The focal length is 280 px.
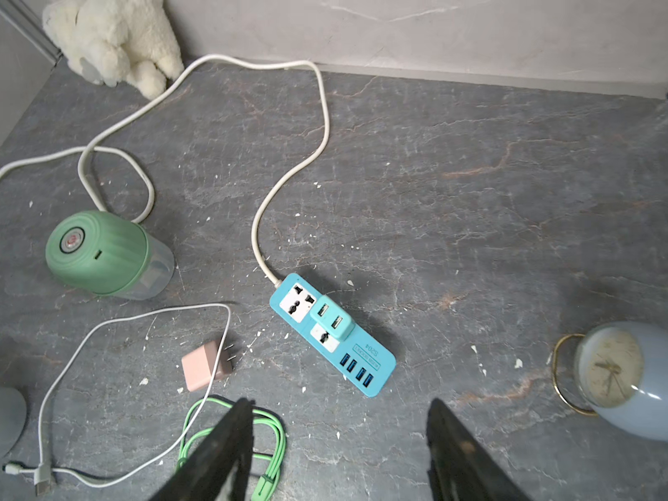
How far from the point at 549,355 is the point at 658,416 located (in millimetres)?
97

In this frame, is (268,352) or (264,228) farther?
(264,228)

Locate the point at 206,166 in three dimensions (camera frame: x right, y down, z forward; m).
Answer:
(-0.203, -0.125, 0.458)

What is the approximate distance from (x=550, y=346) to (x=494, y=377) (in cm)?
7.2

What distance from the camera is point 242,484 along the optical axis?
68 millimetres

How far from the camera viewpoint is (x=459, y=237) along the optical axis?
0.36m

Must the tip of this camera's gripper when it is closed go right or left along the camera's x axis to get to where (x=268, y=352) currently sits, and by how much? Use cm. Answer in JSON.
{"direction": "left", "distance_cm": 8.5}

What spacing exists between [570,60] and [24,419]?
0.87m

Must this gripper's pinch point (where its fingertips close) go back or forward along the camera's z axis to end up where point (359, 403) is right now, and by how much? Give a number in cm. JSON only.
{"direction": "forward", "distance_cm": 22.2}

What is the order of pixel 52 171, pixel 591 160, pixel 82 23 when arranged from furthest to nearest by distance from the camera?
pixel 52 171 > pixel 82 23 > pixel 591 160

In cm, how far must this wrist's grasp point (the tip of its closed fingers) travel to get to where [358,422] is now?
25.2

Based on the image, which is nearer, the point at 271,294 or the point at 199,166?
the point at 271,294

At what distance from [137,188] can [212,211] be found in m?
0.14

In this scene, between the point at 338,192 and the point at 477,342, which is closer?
the point at 477,342

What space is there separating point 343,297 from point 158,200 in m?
0.33

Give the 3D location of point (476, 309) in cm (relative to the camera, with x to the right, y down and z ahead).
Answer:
(17.1, 6.6, 33.1)

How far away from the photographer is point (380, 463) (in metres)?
0.30

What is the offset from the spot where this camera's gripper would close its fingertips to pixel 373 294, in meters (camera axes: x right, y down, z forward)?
(0.046, 0.001, 0.259)

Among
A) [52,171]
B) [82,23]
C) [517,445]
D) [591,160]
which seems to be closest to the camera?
[517,445]

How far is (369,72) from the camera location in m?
0.48

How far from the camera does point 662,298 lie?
30.5 centimetres

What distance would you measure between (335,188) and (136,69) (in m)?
0.40

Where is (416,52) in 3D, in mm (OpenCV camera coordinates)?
(135, -298, 450)

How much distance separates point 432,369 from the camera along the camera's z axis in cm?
31.7

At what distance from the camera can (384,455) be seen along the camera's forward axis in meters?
0.30

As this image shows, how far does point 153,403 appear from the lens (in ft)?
1.15

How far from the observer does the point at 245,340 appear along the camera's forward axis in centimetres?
36.0
